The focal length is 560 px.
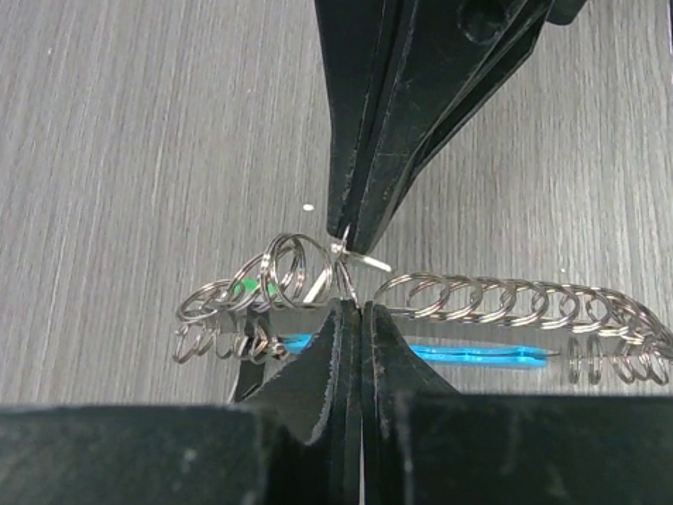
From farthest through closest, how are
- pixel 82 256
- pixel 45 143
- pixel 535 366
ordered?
pixel 45 143 > pixel 82 256 > pixel 535 366

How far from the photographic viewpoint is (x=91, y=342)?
30.6 cm

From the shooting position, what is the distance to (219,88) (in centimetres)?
32.9

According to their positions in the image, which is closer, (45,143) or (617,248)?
(617,248)

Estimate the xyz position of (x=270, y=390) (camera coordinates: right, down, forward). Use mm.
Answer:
(-10, 21, 87)

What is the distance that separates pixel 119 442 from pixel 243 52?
32.8cm

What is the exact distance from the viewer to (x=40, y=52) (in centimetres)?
36.1

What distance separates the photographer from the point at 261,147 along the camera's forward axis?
31.4 cm

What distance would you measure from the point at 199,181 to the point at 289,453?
291 mm

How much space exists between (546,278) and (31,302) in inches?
10.99

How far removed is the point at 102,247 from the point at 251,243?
0.088m

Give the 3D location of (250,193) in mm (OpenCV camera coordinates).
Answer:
(-47, -32, 309)

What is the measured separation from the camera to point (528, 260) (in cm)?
27.0

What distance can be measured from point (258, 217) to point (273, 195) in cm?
1.5

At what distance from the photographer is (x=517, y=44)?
0.489ft

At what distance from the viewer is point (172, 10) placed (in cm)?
34.9

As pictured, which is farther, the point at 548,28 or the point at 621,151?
the point at 548,28

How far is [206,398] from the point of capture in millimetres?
286

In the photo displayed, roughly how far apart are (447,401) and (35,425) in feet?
0.082

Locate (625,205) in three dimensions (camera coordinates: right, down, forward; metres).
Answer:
(0.145, -0.024, 0.267)

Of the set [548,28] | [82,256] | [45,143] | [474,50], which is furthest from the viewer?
[45,143]

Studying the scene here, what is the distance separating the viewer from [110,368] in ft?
0.986

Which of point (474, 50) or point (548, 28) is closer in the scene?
point (474, 50)
